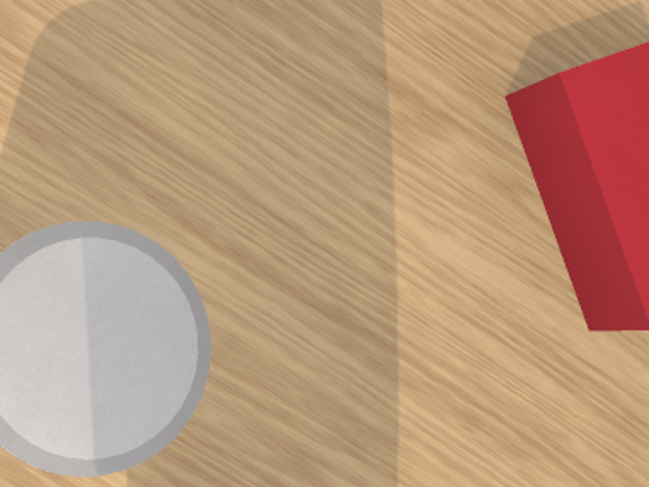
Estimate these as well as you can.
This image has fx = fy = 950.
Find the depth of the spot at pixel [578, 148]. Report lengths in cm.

36.8

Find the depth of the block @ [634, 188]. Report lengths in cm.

37.0

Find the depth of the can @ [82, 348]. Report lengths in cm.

18.7

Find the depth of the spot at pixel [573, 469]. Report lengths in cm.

38.9

